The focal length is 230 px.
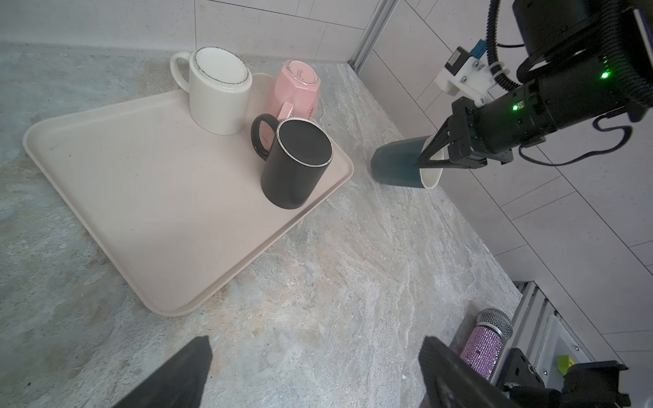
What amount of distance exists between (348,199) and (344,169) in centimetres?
6.1

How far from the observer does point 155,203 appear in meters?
0.278

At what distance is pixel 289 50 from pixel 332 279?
527 millimetres

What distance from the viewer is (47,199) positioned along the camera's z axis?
0.781 feet

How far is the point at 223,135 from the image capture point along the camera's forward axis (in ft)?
1.190

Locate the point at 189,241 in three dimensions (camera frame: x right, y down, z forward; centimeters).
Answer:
(-15.4, 3.1, 27.4)

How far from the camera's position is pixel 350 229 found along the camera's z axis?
1.273 feet

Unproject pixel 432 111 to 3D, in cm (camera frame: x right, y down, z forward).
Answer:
(30.4, -25.1, 59.7)

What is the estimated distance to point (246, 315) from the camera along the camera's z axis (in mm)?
267

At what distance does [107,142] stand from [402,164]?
425mm

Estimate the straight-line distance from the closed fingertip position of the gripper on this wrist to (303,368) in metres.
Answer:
0.209

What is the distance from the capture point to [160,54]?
0.390 metres

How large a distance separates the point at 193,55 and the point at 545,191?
0.691 metres

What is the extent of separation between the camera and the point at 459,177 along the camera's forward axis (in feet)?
1.954

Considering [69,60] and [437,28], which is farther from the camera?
[437,28]

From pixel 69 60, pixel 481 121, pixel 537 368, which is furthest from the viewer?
pixel 537 368

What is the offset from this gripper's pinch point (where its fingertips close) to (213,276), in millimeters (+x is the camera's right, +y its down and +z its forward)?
(-122, 19, 173)

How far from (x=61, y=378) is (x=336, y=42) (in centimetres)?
75.7

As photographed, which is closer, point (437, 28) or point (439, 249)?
point (439, 249)

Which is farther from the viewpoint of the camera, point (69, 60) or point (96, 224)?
point (69, 60)

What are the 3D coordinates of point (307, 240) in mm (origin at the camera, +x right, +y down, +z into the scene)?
(-15, 38, 344)

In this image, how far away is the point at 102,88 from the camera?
12.61 inches

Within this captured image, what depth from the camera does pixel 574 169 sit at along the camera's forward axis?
44.3 centimetres

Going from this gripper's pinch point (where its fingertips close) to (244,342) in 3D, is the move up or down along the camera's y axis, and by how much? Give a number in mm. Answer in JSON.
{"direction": "down", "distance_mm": 83}

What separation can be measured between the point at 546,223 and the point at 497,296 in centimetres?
19.3

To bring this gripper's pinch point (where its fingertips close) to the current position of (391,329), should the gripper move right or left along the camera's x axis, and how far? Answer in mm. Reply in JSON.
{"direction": "right", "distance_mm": 109}

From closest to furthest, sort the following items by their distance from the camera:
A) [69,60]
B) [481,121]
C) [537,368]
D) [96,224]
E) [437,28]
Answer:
1. [96,224]
2. [481,121]
3. [69,60]
4. [537,368]
5. [437,28]
